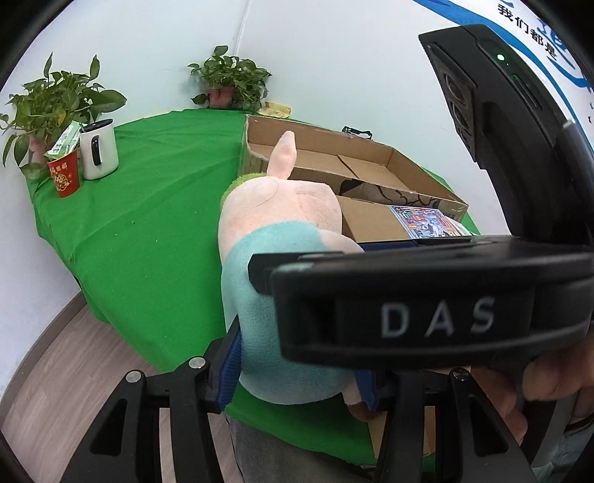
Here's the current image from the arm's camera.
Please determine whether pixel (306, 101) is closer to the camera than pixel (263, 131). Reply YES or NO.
NO.
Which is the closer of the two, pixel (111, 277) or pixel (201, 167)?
Pixel (111, 277).
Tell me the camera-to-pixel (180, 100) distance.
96.9 centimeters.
